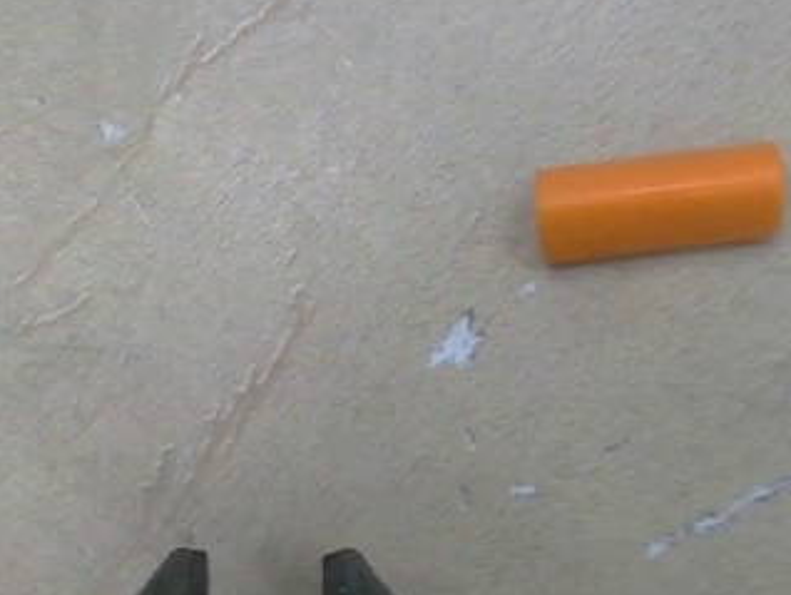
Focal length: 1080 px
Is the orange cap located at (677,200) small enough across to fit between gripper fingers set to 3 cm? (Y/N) Y
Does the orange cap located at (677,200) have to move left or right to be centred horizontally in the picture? left
